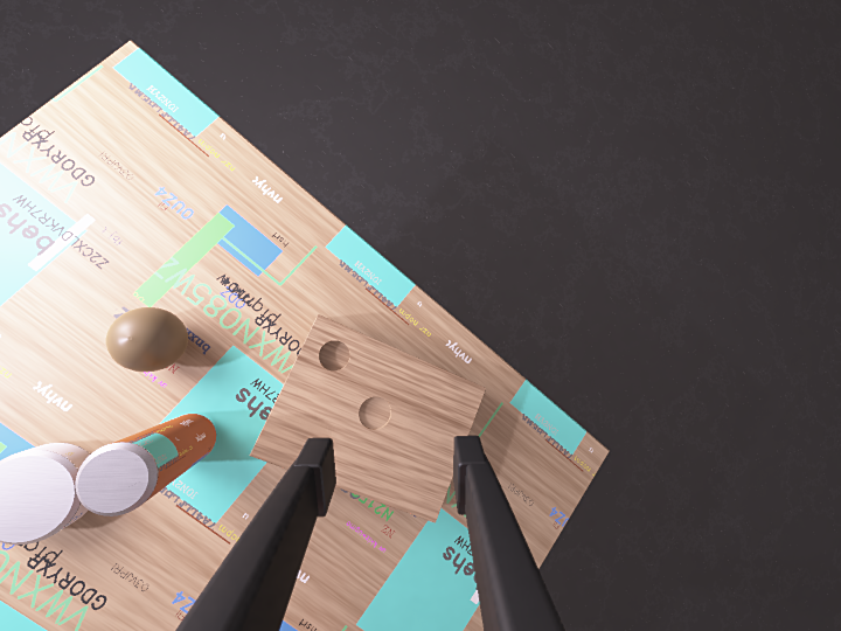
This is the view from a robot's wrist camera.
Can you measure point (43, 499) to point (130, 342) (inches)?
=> 6.6
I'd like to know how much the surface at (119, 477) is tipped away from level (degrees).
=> 0
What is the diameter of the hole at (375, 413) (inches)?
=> 1.4
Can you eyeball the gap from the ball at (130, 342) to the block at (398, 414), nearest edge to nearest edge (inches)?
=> 4.3
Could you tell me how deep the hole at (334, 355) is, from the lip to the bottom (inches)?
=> 0.5
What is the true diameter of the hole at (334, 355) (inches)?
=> 1.3
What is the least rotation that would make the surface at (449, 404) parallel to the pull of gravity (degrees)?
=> 90
